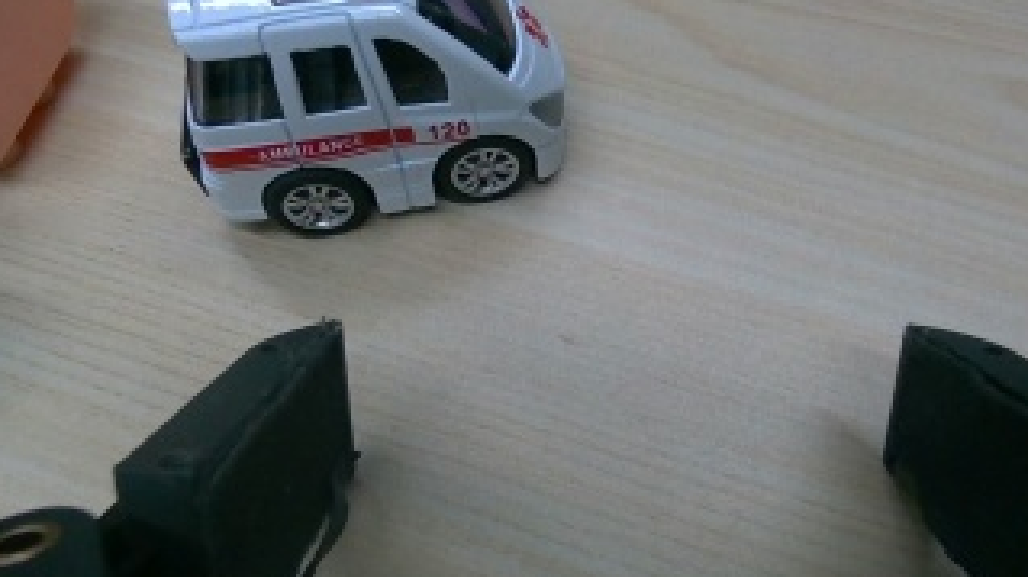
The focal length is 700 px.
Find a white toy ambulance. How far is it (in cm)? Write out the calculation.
Pixel: (378, 69)
Opposite edges: (188, 82), (562, 82)
Apparent size = 562 - 188 = 374 px
Real size ≈ 5.6 cm
Depth = focal length * real size / apparent size = 700 * 5.6 / 374 = 10.5 cm
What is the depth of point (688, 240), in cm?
12.2
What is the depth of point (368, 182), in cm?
11.5
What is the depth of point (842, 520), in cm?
9.8
